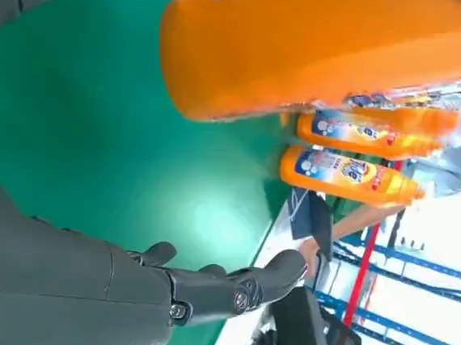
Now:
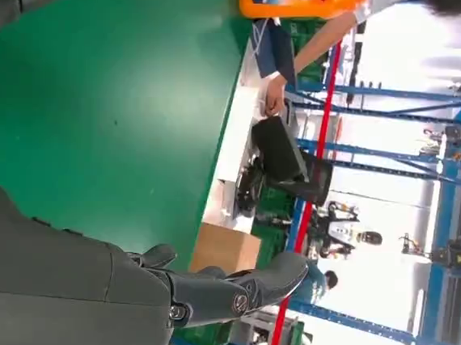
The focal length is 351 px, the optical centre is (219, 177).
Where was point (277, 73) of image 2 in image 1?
[310, 237]
